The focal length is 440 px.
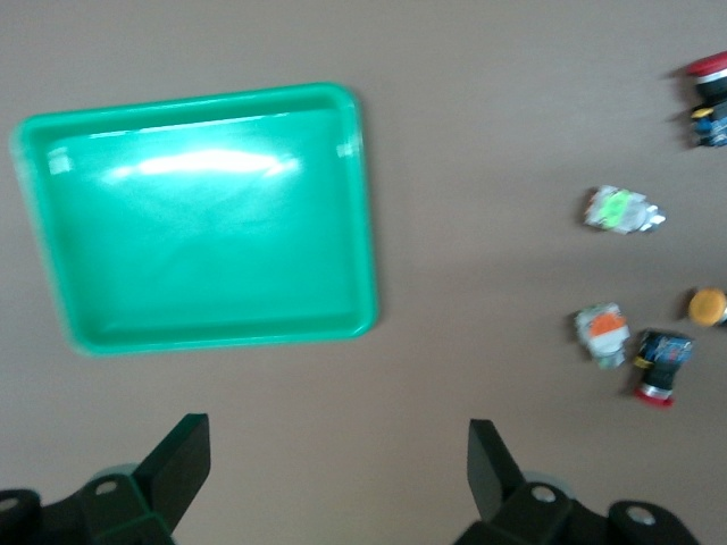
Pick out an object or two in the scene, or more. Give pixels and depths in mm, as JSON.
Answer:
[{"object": "green tray", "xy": [199, 216], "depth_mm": 458}, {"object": "green-faced button", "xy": [623, 211], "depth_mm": 416}]

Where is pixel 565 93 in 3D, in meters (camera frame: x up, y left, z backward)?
(0.176, -0.189, -0.417)

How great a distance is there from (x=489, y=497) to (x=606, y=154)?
1.344ft

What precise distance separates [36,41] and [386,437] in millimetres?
546

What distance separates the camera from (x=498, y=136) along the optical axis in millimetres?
429

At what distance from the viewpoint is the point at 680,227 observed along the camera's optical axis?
17.61 inches

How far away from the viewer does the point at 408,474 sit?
53.0 cm

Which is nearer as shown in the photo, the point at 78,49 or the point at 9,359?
the point at 78,49

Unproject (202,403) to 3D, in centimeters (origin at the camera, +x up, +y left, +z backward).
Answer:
(-14.9, 19.3, -51.6)

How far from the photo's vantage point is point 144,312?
1.605 ft

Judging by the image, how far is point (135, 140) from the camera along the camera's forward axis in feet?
1.444

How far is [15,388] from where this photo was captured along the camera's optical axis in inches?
20.44

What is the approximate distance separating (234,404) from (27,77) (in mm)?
398

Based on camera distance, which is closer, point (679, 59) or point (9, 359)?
point (679, 59)

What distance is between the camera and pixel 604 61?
41.0cm

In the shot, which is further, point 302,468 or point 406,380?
point 302,468

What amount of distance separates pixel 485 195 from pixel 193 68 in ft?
1.022

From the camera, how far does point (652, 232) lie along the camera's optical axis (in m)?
0.449
